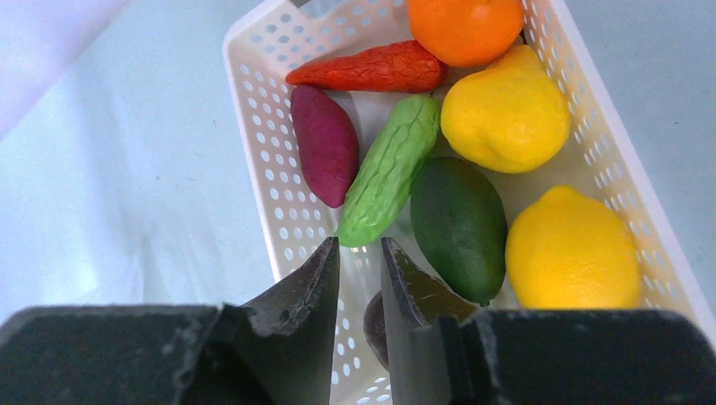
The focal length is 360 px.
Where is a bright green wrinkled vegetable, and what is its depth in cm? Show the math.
Location: (379, 191)
Edges: (351, 246), (426, 96)
Apparent span = √((426 − 351)² + (246 − 96)²) = 168 px
True span ≈ 12.0 cm
Distance = focal length × true span / apparent span = 360 × 12.0 / 168 = 25.7 cm
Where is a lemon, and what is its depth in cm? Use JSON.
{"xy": [572, 265], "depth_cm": 18.7}
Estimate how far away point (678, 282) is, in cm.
15.4
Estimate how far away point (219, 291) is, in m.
0.373
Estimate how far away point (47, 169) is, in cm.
53.9
